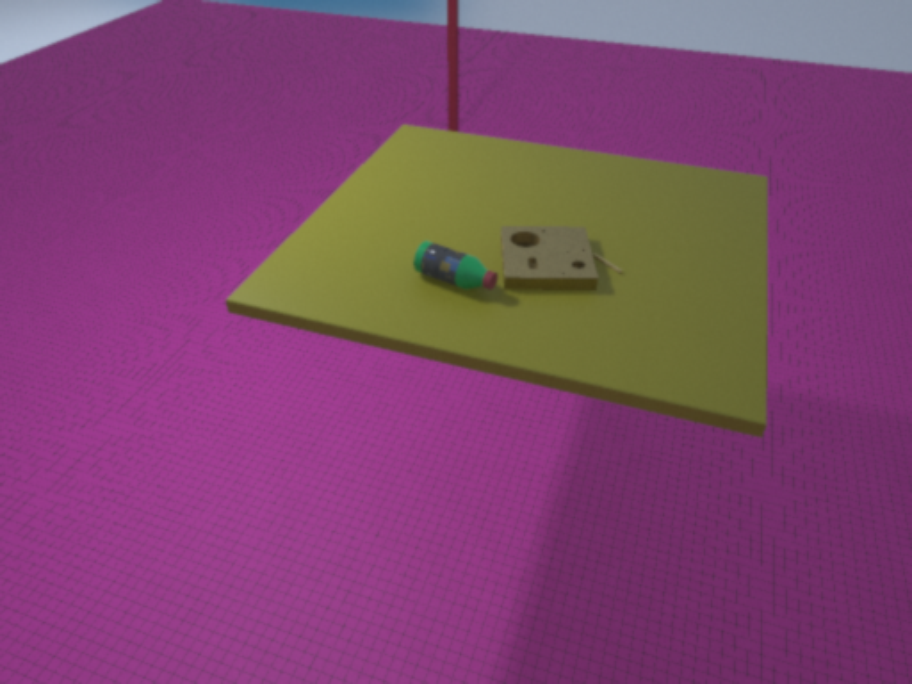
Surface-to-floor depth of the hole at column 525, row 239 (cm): 2.4
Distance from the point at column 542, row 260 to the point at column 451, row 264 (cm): 16.5
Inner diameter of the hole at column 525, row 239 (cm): 5.5
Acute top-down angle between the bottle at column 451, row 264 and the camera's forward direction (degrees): 58
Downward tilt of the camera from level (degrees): 40
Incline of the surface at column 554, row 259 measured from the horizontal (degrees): 0
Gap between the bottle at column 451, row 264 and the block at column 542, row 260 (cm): 1.2
